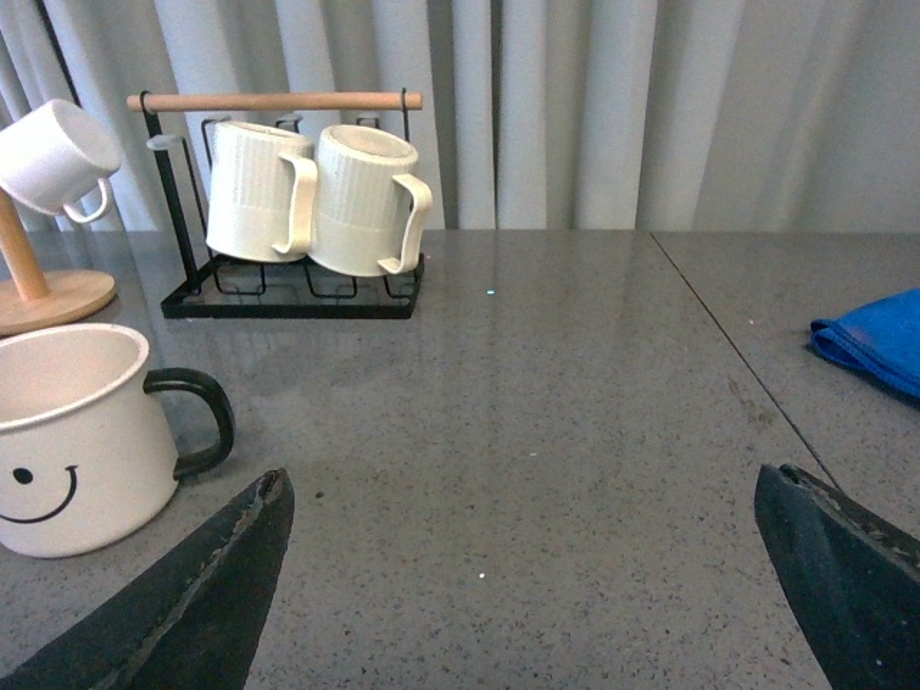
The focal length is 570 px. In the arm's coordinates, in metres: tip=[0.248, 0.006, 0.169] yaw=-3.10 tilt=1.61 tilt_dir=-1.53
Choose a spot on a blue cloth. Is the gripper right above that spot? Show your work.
Blue cloth: pixel (873, 338)
Where the gripper would land: below the image
Error right in the image ≈ 0.293 m
Error up in the image ≈ 0.301 m
Image right, in the arm's axes = (cos(yaw), sin(yaw)) = (cos(-3.10), sin(-3.10)) = (-0.999, -0.042)
Image up, in the arm's axes = (-sin(yaw), cos(yaw)) = (0.042, -0.999)
Move = error right × image right + error up × image up = 0.293 × (-0.999, -0.042) + 0.301 × (0.042, -0.999) = (-0.280, -0.313) m
Goal = tip + move = (0.248, 0.006) + (-0.280, -0.313) = (-0.032, -0.307) m
Length of the move = √((-0.280)² + (-0.313)²) = 0.420 m
Lined up (within 0.02 m)? 0.420 ≥ 0.02, so no
